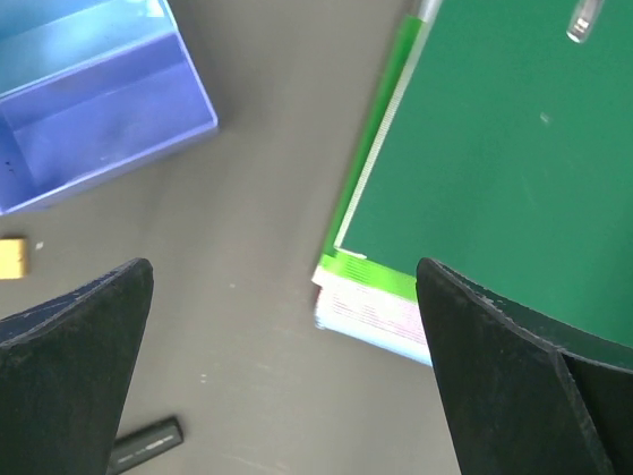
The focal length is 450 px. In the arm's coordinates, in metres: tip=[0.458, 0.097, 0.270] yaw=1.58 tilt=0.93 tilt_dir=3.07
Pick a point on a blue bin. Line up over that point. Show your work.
Blue bin: at (53, 140)
Where the gripper would land: (255, 242)
Offset right in the image ≈ -0.174 m
Offset up in the image ≈ 0.086 m
Image right, in the arm's axes = (cos(yaw), sin(yaw)) = (cos(1.58), sin(1.58)) = (-0.009, 1.000)
Image up, in the arm's axes = (-sin(yaw), cos(yaw)) = (-1.000, -0.009)
Move = offset right * image right + offset up * image up = -0.174 * (-0.009, 1.000) + 0.086 * (-1.000, -0.009) = (-0.084, -0.175) m
New position = tip + move = (0.458, 0.097) + (-0.084, -0.175) = (0.374, -0.078) m
Distance to move = sqrt((-0.084)^2 + (-0.175)^2) = 0.194 m
Lined up before moving (within 0.02 m)? 0.194 >= 0.02, so no
